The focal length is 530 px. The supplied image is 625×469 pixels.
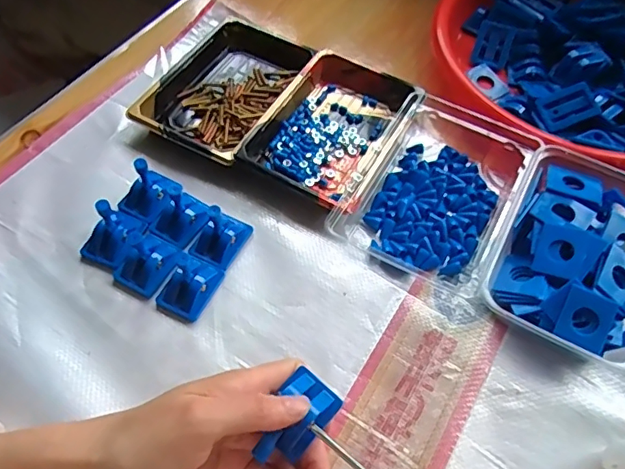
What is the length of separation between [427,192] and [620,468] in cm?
23.4

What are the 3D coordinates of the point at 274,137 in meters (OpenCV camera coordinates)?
(-0.033, -0.085, 0.468)

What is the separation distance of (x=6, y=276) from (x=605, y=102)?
1.694 feet

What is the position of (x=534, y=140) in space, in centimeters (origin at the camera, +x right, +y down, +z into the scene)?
(18.5, -7.8, 44.3)

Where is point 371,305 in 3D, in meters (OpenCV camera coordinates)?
(0.044, 0.053, 0.392)

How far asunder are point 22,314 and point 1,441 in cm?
11.8

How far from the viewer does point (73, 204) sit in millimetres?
432

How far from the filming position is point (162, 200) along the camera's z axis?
1.392 ft

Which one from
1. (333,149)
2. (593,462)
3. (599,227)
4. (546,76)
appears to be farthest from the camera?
(546,76)

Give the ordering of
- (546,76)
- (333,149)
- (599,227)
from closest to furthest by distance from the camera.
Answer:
(599,227) < (333,149) < (546,76)

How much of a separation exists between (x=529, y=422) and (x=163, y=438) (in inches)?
9.19

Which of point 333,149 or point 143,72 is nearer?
point 333,149

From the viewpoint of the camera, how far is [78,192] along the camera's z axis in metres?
0.44

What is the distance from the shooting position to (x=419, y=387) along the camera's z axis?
356 mm

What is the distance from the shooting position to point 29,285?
1.281 ft

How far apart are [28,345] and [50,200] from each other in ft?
0.41

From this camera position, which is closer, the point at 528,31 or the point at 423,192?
the point at 423,192

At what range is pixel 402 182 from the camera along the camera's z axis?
0.45 metres

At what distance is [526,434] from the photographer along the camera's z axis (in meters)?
0.34

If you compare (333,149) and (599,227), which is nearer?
(599,227)

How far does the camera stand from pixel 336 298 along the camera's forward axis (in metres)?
0.39

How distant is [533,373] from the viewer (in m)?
0.37

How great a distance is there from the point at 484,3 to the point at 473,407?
438 millimetres
